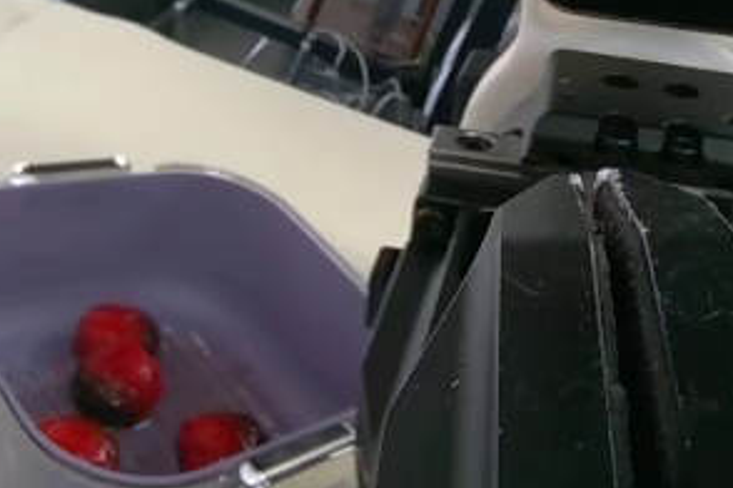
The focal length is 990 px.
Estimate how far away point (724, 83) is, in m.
0.161
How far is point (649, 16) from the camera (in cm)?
15.8
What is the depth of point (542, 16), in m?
0.164
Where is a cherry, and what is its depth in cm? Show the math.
Location: (76, 429)
Opposite edges: (46, 420), (117, 455)
Apparent size = √((117 - 46)² + (455 - 420)²) = 79 px
Physical size ≈ 2.6 cm
Depth = focal length · physical size / apparent size = 990 · 2.6 / 79 = 32.6 cm
